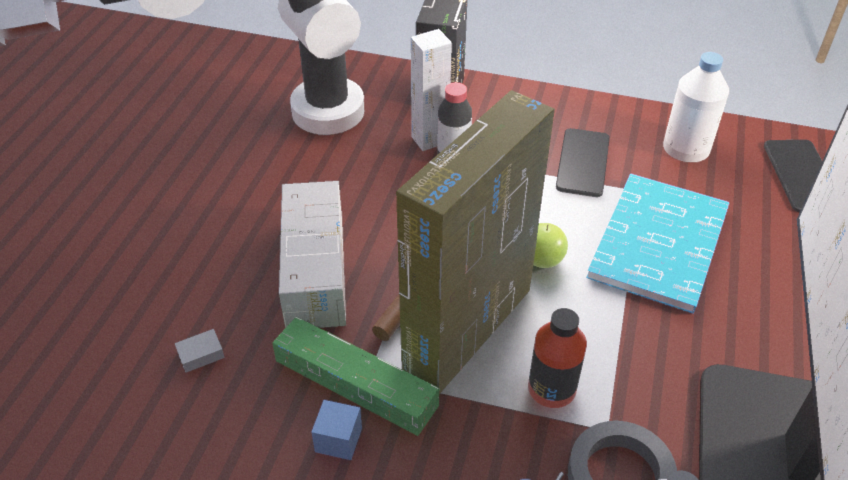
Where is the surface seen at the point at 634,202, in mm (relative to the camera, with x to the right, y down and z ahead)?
(293, -52, 1198)

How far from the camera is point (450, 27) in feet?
4.126

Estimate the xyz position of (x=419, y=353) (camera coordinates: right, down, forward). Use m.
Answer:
(-0.005, 0.127, 0.963)

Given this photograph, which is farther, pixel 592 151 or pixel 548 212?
pixel 592 151

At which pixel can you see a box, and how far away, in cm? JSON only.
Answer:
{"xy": [357, 375], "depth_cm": 97.1}

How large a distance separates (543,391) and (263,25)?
7.085 ft

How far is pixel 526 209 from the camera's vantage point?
0.959m

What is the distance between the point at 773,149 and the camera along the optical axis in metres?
1.290

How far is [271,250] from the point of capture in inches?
45.51

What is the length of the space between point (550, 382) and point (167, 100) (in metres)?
0.800

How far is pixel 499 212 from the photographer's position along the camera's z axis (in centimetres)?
89.6

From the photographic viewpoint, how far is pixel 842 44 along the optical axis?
2755 mm

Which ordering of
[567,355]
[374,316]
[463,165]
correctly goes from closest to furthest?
[463,165] → [567,355] → [374,316]

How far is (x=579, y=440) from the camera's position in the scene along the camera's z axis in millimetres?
929

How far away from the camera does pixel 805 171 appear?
4.119 ft

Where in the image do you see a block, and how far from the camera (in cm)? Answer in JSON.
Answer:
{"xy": [199, 350], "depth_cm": 102.0}

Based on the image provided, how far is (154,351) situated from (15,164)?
0.442 m

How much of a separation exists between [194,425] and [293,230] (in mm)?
266

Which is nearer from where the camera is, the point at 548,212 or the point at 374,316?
the point at 374,316
